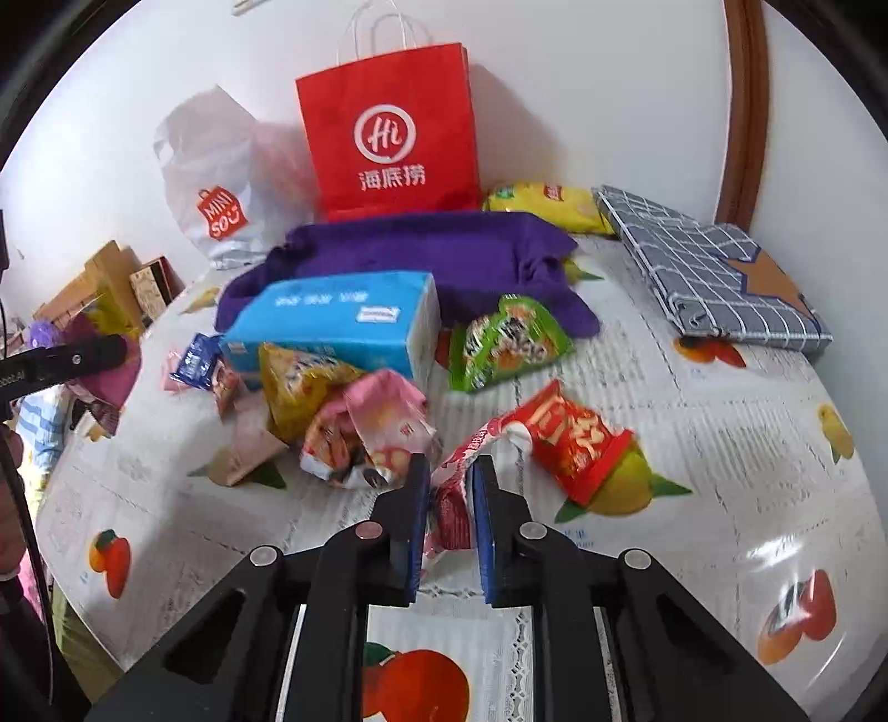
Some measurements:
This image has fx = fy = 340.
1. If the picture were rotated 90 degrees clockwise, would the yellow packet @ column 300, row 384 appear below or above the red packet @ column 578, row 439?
above
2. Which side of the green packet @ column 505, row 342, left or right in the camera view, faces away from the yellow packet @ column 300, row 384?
right
